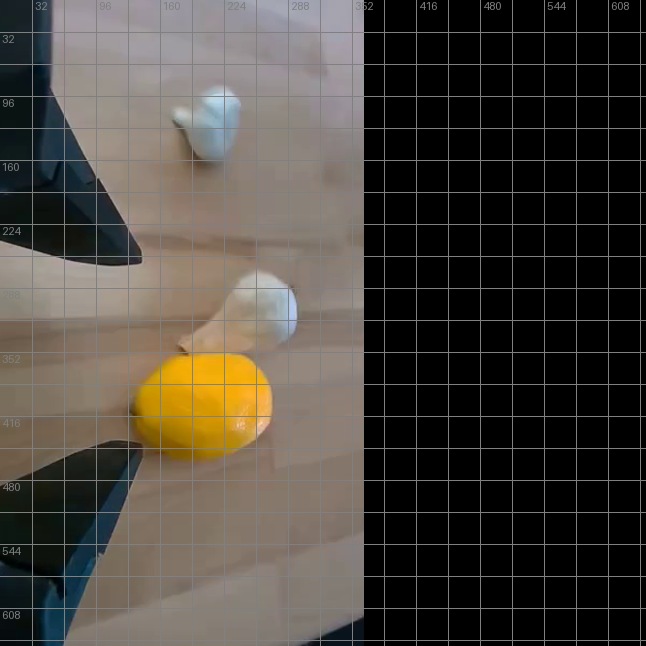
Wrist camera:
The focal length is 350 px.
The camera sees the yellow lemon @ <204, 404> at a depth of 14.3 centimeters.
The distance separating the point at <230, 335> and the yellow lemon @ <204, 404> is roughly 4.7 centimeters.
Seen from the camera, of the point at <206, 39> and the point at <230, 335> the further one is the point at <206, 39>.
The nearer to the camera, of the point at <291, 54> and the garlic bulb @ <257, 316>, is the garlic bulb @ <257, 316>.
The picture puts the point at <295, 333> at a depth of 22.1 centimeters.
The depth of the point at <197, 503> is 18.2 centimeters.
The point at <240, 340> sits 17.8 centimeters from the camera.
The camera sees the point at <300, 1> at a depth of 27.8 centimeters.
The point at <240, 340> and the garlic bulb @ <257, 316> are 1.5 centimeters apart.
